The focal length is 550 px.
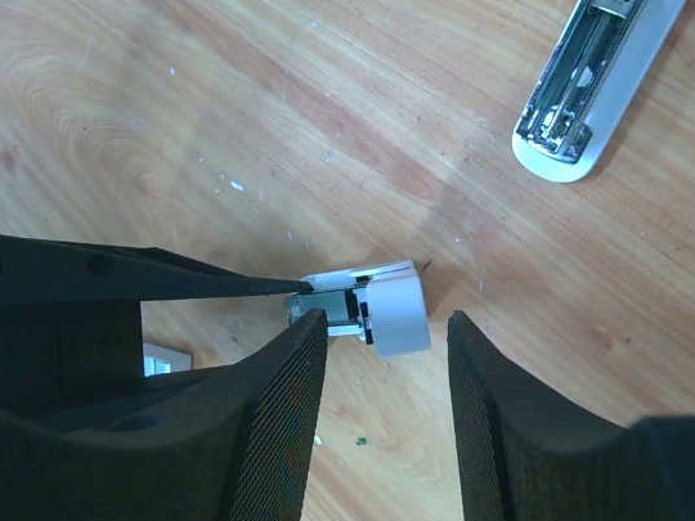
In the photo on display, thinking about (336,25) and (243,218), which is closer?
(336,25)

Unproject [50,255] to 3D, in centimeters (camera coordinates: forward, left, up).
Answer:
(18.4, 9.2, 0.2)

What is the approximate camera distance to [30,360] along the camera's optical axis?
0.195 meters

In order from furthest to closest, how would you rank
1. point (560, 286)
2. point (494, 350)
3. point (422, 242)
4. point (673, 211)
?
point (422, 242) > point (560, 286) > point (673, 211) > point (494, 350)

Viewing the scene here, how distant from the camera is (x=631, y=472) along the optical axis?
0.111ft

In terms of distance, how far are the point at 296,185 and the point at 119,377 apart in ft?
0.353

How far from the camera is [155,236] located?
310mm

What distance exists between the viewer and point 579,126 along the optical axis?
0.528ft

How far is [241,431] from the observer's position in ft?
0.250

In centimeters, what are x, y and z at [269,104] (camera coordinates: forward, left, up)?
(25.4, 3.5, 7.1)

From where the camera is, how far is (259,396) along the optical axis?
0.089 metres

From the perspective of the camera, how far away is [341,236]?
9.51 inches

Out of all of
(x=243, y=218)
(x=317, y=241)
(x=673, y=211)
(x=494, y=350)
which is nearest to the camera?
(x=494, y=350)

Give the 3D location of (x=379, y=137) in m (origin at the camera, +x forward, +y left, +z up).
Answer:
(0.225, -0.013, 0.050)

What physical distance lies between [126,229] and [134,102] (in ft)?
0.228

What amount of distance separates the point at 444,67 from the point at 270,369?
0.149 meters

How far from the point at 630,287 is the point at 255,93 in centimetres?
18.1

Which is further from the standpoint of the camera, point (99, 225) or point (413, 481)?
point (99, 225)

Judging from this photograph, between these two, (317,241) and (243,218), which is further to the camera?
(243,218)

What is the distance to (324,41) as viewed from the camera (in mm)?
234

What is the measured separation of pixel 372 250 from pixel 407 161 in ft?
0.132

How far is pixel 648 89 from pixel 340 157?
122 millimetres

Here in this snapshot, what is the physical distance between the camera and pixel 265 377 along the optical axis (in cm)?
9.7
